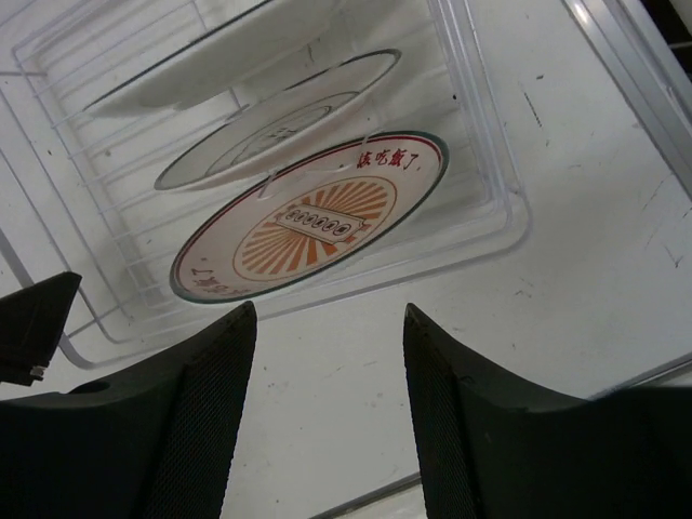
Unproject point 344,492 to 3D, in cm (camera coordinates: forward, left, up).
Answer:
(52.0, 0.2, -28.0)

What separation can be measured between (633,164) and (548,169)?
2.43 inches

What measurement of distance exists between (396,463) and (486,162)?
0.345 meters

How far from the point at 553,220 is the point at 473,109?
0.375 ft

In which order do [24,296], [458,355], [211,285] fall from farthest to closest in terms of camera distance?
[24,296] > [211,285] > [458,355]

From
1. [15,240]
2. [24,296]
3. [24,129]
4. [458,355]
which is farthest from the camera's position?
[15,240]

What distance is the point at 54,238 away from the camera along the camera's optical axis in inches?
18.94

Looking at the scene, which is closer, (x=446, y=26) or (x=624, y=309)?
(x=446, y=26)

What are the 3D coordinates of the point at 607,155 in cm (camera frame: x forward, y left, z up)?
(33.0, -20.6, 8.7)

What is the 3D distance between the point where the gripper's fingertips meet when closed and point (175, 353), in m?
0.061

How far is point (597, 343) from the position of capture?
0.384m

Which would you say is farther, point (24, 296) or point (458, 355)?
point (24, 296)

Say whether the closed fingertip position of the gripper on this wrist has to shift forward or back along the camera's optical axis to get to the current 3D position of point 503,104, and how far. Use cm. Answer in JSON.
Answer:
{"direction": "forward", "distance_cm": 18.5}

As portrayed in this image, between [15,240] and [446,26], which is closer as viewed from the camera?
[446,26]

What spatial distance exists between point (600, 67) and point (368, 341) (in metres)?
0.307

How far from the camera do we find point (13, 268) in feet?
1.678

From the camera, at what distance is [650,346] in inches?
14.74

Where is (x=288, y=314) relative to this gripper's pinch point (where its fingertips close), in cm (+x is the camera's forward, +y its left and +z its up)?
(29.8, 5.5, -3.4)

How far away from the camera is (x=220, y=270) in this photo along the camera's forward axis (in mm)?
249

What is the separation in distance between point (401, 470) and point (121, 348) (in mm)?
368

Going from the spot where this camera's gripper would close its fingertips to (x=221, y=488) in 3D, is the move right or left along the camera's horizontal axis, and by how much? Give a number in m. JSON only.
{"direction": "left", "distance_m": 0.026}

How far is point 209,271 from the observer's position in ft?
0.822

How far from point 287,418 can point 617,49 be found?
1.552 ft

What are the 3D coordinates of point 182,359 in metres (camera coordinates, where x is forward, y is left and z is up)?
(0.093, 0.036, -0.021)

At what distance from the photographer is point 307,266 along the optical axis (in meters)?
0.213

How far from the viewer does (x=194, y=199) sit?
1.392 ft

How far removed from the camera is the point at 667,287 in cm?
35.4
